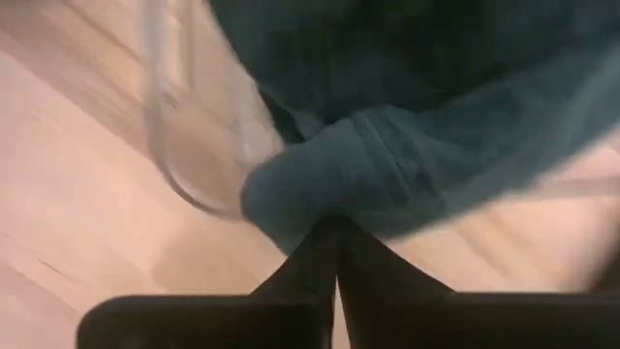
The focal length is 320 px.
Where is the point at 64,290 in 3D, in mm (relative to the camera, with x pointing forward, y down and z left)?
(209, 77, 163)

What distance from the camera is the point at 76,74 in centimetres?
20.8

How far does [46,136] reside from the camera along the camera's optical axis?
0.679ft

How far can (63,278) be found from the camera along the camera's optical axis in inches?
8.23

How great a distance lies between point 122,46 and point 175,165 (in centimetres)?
8.7

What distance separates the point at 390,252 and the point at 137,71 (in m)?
0.210

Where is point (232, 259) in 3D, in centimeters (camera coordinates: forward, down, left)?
(21.6, 5.7, 5.1)

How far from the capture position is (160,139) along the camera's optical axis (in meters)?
0.212

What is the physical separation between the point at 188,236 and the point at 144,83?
0.351 ft

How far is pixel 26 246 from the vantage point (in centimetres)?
20.7

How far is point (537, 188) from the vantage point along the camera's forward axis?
230 mm

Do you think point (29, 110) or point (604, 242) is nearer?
point (29, 110)

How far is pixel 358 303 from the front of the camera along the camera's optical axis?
7.8cm

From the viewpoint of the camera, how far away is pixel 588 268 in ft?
0.769

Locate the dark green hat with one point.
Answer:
(407, 115)
